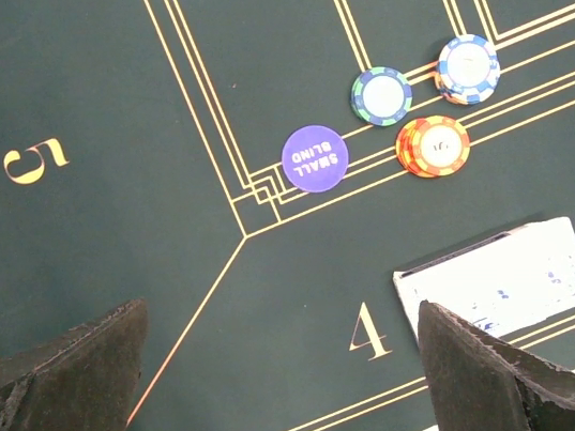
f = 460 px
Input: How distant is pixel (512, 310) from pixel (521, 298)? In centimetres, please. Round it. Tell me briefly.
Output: Somewhere around 1 centimeter.
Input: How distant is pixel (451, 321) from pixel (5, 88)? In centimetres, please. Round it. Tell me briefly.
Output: Somewhere around 35 centimeters.
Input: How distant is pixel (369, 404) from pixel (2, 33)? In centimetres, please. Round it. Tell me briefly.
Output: Somewhere around 38 centimeters.
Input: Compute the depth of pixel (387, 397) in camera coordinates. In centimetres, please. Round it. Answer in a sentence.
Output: That's 34 centimeters.
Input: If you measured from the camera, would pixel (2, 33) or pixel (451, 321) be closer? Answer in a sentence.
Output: That's pixel (451, 321).
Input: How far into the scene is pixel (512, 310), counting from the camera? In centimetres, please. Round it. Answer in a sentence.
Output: It's about 32 centimeters away.
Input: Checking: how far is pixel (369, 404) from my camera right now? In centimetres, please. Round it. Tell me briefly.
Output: Close to 34 centimeters.
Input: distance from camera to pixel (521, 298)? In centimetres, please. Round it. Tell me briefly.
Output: About 32 centimeters.
